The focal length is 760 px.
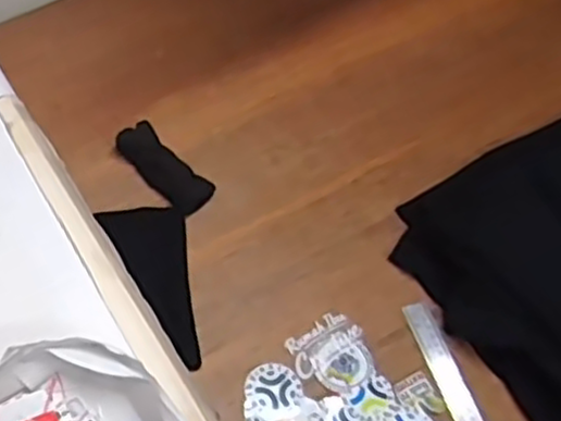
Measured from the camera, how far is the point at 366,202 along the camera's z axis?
91.6cm

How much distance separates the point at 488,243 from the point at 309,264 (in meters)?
0.186

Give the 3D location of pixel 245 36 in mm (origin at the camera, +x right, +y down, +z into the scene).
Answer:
(-52, -232, 1017)

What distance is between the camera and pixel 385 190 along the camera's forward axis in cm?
93.1

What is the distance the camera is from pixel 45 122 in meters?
0.878

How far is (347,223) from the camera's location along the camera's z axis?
35.29 inches

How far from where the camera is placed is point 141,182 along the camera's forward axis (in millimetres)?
858

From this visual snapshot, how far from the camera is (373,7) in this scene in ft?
3.543

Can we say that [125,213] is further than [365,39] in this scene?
No

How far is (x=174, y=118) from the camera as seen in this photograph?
0.905 meters

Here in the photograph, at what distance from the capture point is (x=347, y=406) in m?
0.792

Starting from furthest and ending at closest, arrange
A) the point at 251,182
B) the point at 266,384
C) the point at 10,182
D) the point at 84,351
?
the point at 251,182 → the point at 266,384 → the point at 10,182 → the point at 84,351

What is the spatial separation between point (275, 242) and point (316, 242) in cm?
4.7

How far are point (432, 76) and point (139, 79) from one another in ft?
1.268

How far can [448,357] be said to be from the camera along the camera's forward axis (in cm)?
84.3

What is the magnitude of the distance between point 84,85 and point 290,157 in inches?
10.60

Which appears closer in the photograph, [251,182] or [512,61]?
[251,182]

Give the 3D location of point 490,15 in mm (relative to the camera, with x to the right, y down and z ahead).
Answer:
(271, -261, 1084)

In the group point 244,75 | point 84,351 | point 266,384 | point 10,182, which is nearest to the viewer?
point 84,351

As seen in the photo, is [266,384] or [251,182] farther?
[251,182]

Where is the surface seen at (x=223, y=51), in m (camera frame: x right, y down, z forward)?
(-0.079, -0.209, 0.998)

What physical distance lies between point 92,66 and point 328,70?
0.309 m

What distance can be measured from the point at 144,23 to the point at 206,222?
30.1cm
